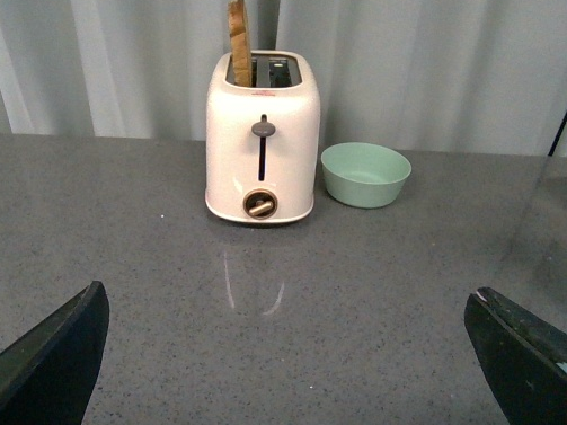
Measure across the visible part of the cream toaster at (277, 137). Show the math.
True span ≈ 12.2 cm
Endpoints: (206, 136), (318, 138)
Span in pixels = √((318 - 206)² + (138 - 136)²) = 112 px
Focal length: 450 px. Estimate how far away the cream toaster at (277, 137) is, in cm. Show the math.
Depth = focal length · true span / span in pixels = 450 · 12.2 / 112 = 49.0 cm
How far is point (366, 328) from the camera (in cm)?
41.6
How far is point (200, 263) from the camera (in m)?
0.49
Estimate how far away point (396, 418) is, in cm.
33.9
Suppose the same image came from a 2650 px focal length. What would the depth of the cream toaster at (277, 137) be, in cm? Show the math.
Depth = focal length · true span / span in pixels = 2650 · 12.2 / 112 = 288.7 cm
